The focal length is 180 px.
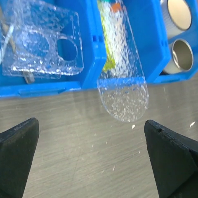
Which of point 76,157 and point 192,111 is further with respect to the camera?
point 192,111

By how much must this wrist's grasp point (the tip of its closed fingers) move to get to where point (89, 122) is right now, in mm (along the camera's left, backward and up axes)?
(13, -217, -30)

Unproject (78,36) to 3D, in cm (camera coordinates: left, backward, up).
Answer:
(3.2, -28.1, 9.9)

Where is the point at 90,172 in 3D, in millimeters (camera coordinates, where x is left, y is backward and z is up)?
(18, -352, -145)

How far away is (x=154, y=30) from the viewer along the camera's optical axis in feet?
1.139

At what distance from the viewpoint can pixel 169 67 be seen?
1.377 ft

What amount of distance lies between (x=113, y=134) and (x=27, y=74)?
21.7 centimetres

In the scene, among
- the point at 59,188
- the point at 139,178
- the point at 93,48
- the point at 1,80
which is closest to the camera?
the point at 93,48

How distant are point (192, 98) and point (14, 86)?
1.694 ft

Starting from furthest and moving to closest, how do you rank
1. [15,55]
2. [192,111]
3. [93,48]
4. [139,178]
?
[192,111], [139,178], [93,48], [15,55]

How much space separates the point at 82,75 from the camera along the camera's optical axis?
11.43 inches

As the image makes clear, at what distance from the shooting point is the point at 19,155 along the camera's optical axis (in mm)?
109

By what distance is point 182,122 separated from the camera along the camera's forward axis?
0.521 meters

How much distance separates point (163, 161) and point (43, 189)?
0.265 meters

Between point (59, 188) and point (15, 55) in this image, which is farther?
point (59, 188)

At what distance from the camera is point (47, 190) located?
30.6 centimetres

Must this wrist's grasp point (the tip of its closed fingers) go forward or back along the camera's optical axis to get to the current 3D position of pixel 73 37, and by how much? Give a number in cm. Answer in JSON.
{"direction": "forward", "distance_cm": 12.5}

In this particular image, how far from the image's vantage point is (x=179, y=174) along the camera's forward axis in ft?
0.291

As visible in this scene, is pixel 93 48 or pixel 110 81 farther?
pixel 110 81

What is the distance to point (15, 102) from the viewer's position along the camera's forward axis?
11.76 inches

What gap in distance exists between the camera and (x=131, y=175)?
0.402m

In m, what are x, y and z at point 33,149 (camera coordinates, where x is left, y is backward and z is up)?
(0.050, -0.135, -0.039)

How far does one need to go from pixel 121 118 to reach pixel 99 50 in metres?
0.133

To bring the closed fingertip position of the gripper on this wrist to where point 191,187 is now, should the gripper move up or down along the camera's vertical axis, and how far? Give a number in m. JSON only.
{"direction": "down", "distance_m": 0.020}

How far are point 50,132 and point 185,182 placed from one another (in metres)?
0.273

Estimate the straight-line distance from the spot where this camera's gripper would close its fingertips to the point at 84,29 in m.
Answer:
0.175

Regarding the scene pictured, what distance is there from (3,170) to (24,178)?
0.105ft
